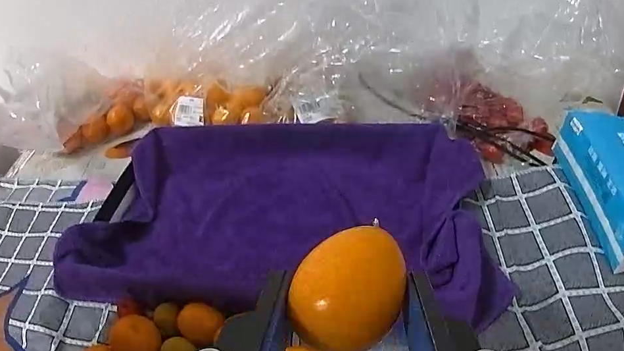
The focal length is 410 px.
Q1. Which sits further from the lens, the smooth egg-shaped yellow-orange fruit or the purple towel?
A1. purple towel

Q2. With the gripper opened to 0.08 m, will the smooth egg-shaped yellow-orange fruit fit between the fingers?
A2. yes

